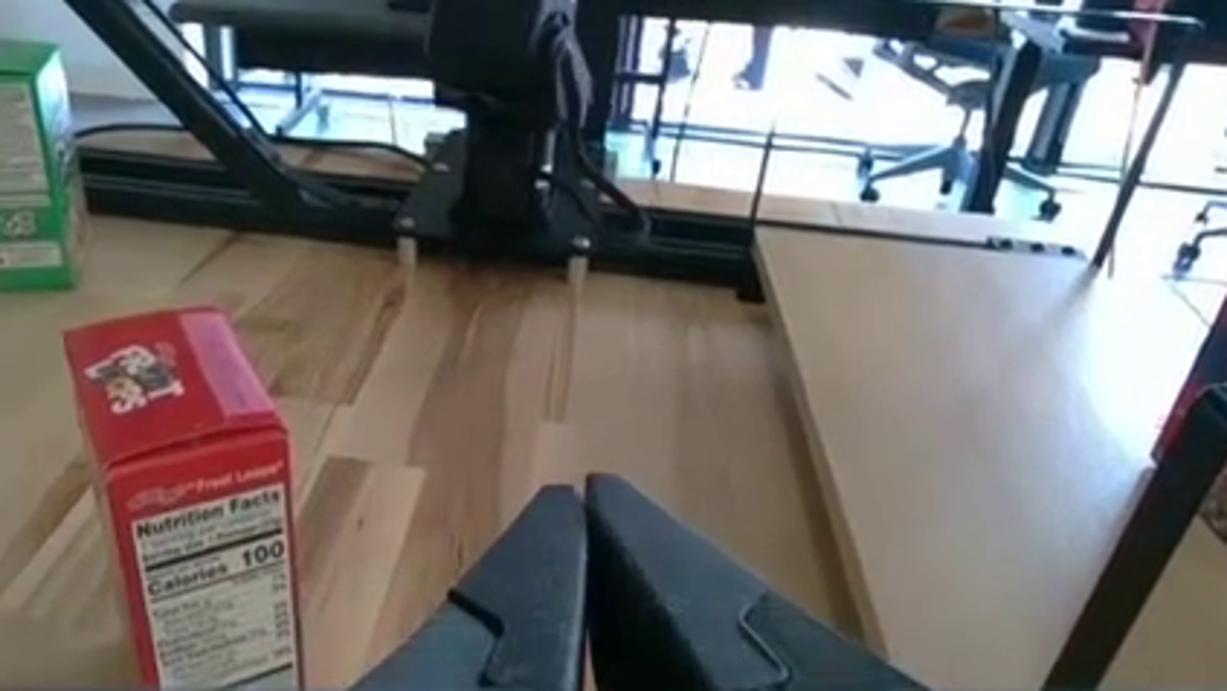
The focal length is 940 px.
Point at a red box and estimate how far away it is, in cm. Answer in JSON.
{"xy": [181, 422], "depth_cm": 22.0}
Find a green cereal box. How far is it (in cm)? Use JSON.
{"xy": [7, 85], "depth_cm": 46.8}
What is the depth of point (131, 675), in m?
0.30
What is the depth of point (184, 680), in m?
0.24
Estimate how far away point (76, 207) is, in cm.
54.1
